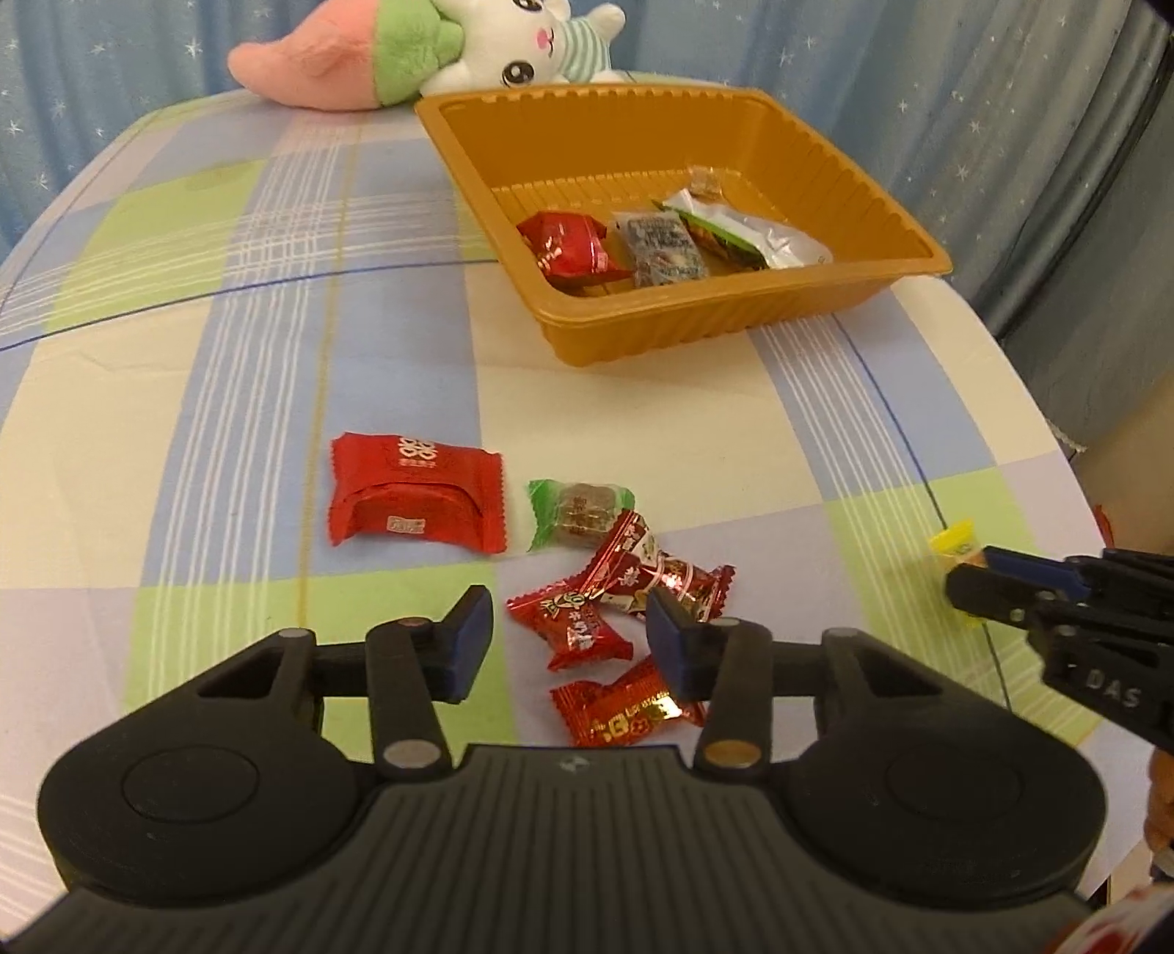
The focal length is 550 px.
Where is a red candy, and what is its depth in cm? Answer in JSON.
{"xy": [393, 485], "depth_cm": 18.1}
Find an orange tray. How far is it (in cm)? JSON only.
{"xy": [601, 150], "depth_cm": 33.1}
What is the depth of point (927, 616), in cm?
20.3
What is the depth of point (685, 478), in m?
0.228
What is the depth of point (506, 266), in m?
0.193
